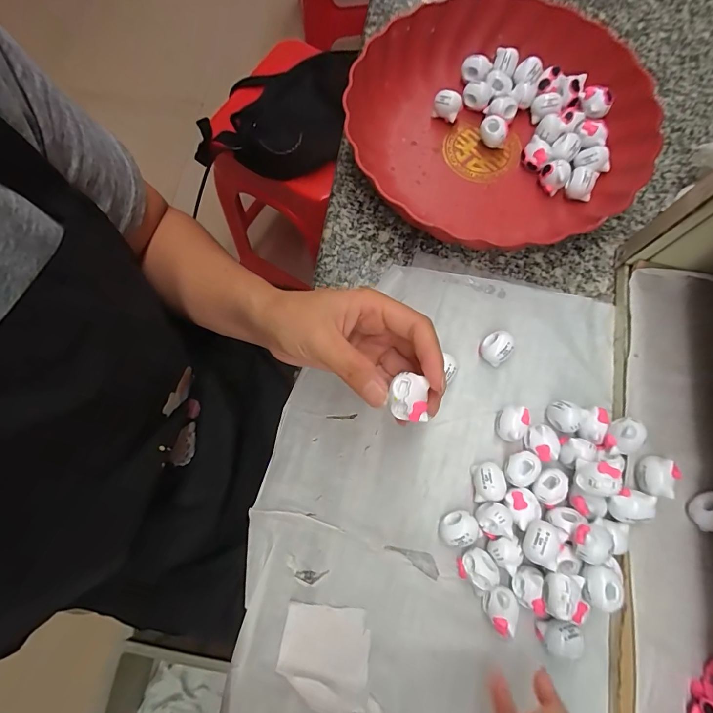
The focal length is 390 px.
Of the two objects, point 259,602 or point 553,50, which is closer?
point 259,602

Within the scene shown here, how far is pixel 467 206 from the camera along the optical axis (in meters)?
0.344

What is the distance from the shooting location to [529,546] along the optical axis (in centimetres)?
24.1

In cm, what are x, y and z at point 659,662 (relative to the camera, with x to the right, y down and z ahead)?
(18.5, 18.7, 23.7)

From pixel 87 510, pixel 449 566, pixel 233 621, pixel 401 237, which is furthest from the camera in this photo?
pixel 233 621

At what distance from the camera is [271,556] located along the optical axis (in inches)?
10.64

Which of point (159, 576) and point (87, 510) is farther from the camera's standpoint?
point (159, 576)

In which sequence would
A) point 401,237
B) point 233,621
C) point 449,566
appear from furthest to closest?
point 233,621 > point 401,237 > point 449,566

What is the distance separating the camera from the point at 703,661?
0.774ft

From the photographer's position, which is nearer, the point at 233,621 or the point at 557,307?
the point at 557,307

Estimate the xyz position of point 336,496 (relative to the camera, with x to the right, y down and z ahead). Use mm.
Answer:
(-14, 100, 276)

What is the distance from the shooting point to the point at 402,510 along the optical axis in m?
0.274

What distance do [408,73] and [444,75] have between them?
1.62 inches

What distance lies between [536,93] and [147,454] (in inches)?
17.50

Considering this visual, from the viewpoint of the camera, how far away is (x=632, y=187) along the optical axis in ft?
0.959

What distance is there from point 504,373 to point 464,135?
22.8 cm

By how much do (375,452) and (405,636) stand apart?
117 millimetres

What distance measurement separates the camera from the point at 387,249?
334mm

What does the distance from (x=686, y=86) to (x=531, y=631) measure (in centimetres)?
49.7

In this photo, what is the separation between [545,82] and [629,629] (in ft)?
1.420

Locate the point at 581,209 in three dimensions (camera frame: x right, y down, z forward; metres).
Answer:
(0.189, -0.123, 0.326)

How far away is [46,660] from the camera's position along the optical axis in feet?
2.323

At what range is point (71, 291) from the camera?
205mm
